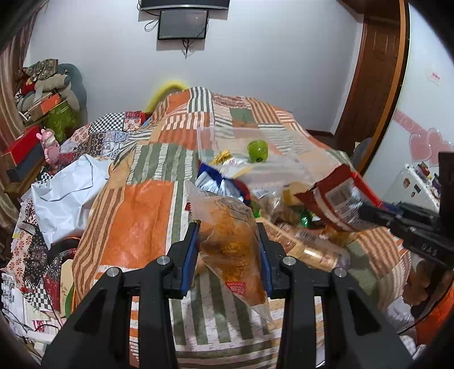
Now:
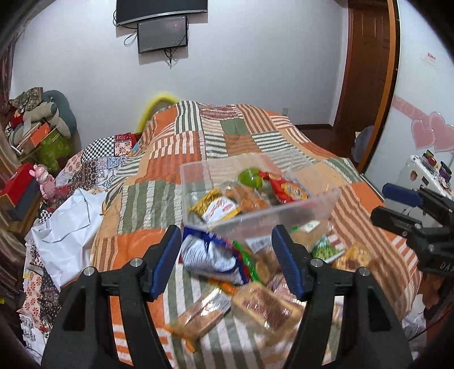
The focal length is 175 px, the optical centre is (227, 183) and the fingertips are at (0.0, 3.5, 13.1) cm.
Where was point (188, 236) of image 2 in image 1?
[203, 173]
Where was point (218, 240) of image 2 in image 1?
[229, 180]
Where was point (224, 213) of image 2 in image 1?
[235, 169]
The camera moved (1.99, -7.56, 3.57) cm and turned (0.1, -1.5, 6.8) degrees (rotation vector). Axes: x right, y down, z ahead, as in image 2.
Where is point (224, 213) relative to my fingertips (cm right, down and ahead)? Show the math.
Same point in image 1: (235, 169)
Lens distortion: small
With the camera's turn undone = (235, 169) rotated by (-0.1, 1.5, -6.8) degrees = (238, 168)
Disparity in y = 168 − 213 = -45 px
Pixels from centre = 168 − 183 = -15 px
Depth = (focal length × move down − pixels from centre × move ahead) ÷ disparity = (175 × (-7.56) − (-15) × 3.57) ÷ (-45) = (-1323 − (-53.55)) ÷ (-45) = -1269.45 ÷ (-45) = 28.2 cm
Right of the camera = (x − centre x) × depth ÷ focal length = (224 − 227) × 28.2 ÷ 175 = -0.5 cm
Down from the camera = (y − centre y) × depth ÷ focal length = (213 − 183) × 28.2 ÷ 175 = 4.8 cm
From the fingertips = (right, down, depth) − fingertips = (-0.5, 4.8, 28.2) − (0.0, 3.5, 13.1) = (-0.5, 1.3, 15.1) cm
Would the fingertips close on that exact spot? no
